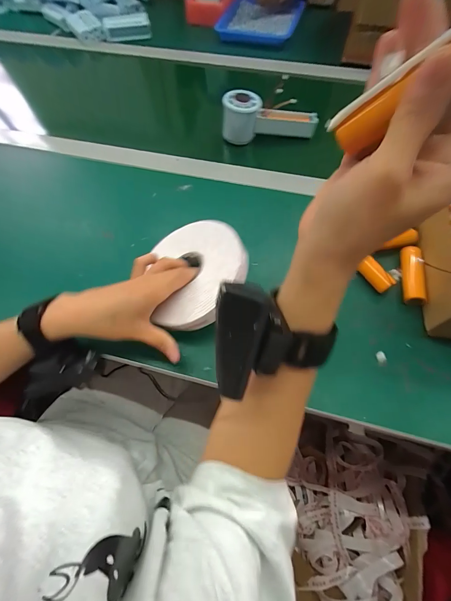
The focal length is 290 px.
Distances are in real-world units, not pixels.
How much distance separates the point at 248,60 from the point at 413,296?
607 millimetres

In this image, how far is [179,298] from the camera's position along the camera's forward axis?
0.991 ft

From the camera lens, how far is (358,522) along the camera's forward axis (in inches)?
22.68

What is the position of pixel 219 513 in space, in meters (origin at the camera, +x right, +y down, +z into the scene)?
(-0.004, 0.144, 0.194)

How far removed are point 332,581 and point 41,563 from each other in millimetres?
629

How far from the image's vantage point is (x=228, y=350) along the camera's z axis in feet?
0.551

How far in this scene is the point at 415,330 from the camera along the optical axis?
1.057ft

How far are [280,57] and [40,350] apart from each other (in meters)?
0.741

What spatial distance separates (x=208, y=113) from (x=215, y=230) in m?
0.867

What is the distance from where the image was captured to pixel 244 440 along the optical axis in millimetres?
213

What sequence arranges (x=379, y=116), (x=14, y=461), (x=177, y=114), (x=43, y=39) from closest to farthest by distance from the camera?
(x=379, y=116) < (x=14, y=461) < (x=43, y=39) < (x=177, y=114)

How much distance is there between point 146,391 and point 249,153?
452mm

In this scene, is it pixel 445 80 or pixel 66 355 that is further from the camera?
pixel 66 355

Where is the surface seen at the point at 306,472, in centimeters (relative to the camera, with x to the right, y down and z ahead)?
(18.5, 39.2, 65.1)

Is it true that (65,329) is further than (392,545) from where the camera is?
No

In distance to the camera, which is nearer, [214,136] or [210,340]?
[210,340]

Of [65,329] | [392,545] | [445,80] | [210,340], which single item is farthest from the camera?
[392,545]

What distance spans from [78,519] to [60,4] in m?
1.041

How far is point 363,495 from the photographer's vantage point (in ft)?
1.898

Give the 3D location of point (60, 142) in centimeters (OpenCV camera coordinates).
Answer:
(-29.4, -28.1, 50.8)

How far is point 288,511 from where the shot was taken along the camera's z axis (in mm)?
211

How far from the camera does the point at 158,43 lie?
2.145 ft

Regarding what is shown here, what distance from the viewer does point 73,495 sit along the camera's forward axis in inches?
7.19
